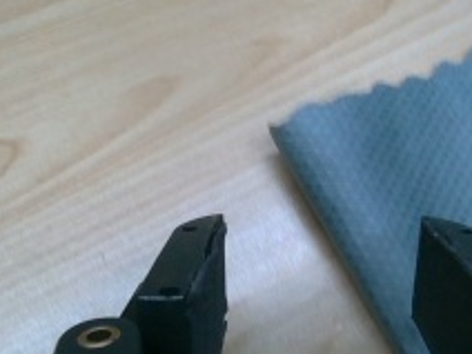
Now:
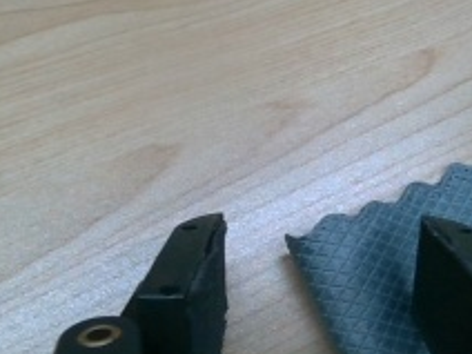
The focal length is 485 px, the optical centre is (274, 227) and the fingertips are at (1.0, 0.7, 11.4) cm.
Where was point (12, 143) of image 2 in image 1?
[45, 83]
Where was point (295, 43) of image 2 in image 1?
out of view
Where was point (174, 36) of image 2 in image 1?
out of view
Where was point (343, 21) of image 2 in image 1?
out of view
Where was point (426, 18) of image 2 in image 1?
out of view
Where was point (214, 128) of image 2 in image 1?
[208, 62]
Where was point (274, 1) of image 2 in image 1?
out of view
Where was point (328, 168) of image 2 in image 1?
[306, 86]
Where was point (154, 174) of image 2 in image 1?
[161, 100]
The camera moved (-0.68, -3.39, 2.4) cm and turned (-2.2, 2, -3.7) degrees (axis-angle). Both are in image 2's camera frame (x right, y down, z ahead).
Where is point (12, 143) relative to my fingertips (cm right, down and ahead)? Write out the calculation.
Same point in image 1: (45, 83)
Lens distortion: small
With the camera's turn undone = (45, 83) rotated by (2.2, -2, 3.7) degrees = (32, 44)
Parallax in y = 44 - 143 = -99 px
Pixels from centre = 44 - 227 = -183 px
Depth = (focal length · move down - pixels from centre · move ahead) / parallax = (485 · (-3.39) - (-183) · 2.4) / (-99) = (-1644.15 - (-439.2)) / (-99) = -1204.95 / (-99) = 12.2 cm
Right of the camera = (x - centre x) · depth / focal length = (12 - 274) · 12.2 / 485 = -6.6 cm
Down from the camera = (y - centre y) · depth / focal length = (143 - 227) · 12.2 / 485 = -2.1 cm
From the fingertips = (right, down, depth) - fingertips = (-6.6, -2.1, 12.2) - (1.0, 0.7, 11.4) = (-7.6, -2.8, 0.8) cm
Would the fingertips close on that exact spot? no
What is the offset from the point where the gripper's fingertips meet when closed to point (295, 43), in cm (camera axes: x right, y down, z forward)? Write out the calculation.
Same point in image 1: out of view, so can't triangulate
Depth ≈ 14.3 cm
Right of the camera = (x - centre x) · depth / focal length = (295 - 274) · 14.3 / 485 = 0.6 cm
Down from the camera = (y - centre y) · depth / focal length = (43 - 227) · 14.3 / 485 = -5.4 cm
From the fingertips = (right, down, depth) - fingertips = (0.6, -5.4, 14.3) - (1.0, 0.7, 11.4) = (-0.4, -6.1, 2.9) cm
Would the fingertips close on that exact spot? no
